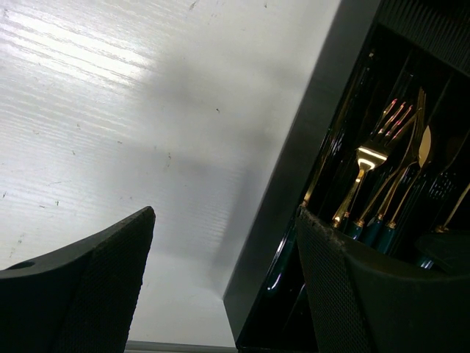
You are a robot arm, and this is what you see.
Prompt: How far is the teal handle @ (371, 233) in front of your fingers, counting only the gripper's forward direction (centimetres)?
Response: 4.4 cm

